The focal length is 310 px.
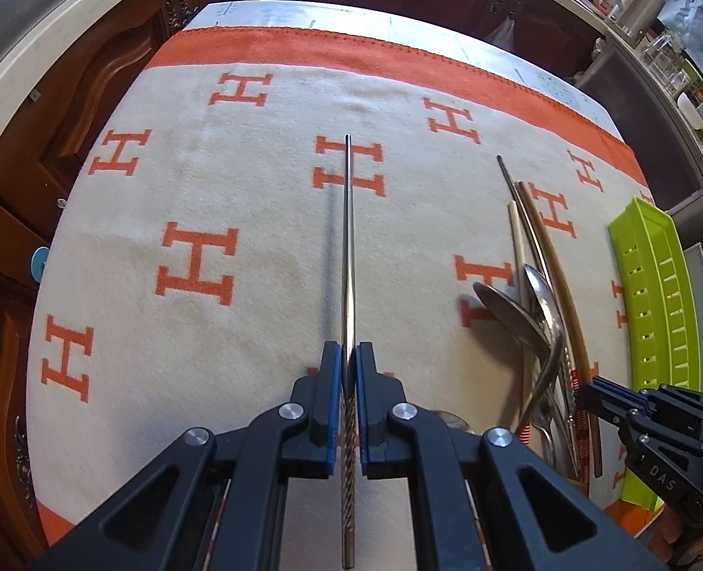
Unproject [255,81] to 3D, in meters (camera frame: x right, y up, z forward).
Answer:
(-0.078, 0.164, 0.202)

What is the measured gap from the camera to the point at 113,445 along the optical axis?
0.383 ft

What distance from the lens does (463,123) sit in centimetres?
22.5

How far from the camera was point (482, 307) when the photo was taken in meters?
0.178

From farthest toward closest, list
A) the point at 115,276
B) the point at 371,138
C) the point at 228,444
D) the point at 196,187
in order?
1. the point at 371,138
2. the point at 196,187
3. the point at 115,276
4. the point at 228,444

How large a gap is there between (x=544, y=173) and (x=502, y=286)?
13.4cm

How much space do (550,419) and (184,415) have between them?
0.219 metres

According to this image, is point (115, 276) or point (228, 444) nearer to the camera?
point (228, 444)

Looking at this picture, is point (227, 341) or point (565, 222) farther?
point (565, 222)

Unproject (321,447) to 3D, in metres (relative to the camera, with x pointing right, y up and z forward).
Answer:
(-0.008, -0.042, 0.072)

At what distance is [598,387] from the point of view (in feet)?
0.484

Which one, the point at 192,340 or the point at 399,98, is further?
the point at 399,98

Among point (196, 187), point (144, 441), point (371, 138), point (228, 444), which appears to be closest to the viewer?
point (228, 444)

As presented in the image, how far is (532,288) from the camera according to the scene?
16.6cm

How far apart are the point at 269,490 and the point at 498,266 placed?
0.609ft

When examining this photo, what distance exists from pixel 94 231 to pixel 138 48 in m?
0.324

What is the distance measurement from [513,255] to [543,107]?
229 millimetres

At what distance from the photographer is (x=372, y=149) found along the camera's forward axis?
19.8 centimetres

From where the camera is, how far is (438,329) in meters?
0.169

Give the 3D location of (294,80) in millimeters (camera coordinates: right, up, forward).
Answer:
(-47, 166, 208)

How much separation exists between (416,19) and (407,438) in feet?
3.198

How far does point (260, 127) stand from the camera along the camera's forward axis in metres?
0.189

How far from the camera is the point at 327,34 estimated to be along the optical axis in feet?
0.776
